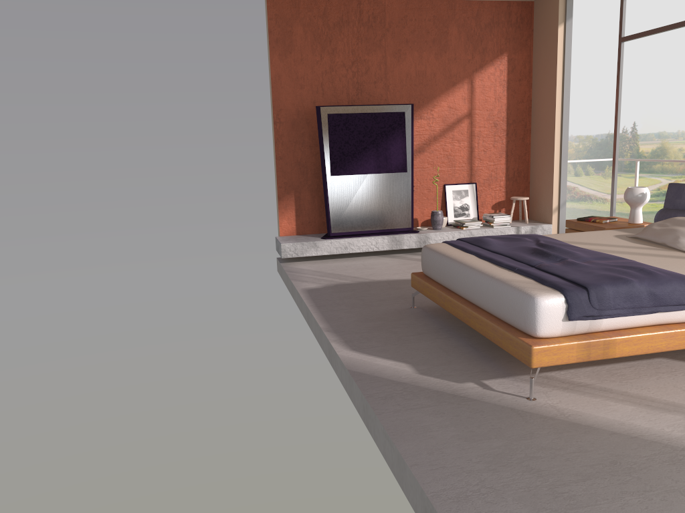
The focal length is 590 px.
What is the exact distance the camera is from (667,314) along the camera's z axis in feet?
11.2

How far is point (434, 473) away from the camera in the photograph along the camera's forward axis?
8.38ft

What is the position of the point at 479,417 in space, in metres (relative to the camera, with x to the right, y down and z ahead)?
(0.70, 0.83, 3.05)

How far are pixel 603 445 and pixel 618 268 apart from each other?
125 cm

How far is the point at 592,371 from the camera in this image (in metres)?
3.60

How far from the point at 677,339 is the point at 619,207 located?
21.4 m

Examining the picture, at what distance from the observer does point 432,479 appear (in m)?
2.52

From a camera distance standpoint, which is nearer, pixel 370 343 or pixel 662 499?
pixel 662 499

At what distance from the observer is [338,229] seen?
7207 mm

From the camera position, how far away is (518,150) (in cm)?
806

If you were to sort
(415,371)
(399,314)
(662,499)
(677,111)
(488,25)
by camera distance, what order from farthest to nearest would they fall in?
1. (677,111)
2. (488,25)
3. (399,314)
4. (415,371)
5. (662,499)

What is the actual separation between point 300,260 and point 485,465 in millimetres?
4939

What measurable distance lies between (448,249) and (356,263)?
8.22 feet

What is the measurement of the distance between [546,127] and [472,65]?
1.26 m

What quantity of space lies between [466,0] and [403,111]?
1.75m

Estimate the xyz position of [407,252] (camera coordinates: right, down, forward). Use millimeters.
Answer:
(835, -47, 7599)

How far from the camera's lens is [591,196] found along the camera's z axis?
910 inches

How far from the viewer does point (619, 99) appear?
6521 millimetres

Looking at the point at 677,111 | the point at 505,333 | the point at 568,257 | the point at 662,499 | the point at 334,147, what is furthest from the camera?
the point at 677,111

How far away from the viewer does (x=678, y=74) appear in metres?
21.1

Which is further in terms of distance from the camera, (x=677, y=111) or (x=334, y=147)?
(x=677, y=111)

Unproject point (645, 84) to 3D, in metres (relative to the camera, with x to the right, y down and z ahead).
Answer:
(11.02, -6.27, 21.60)
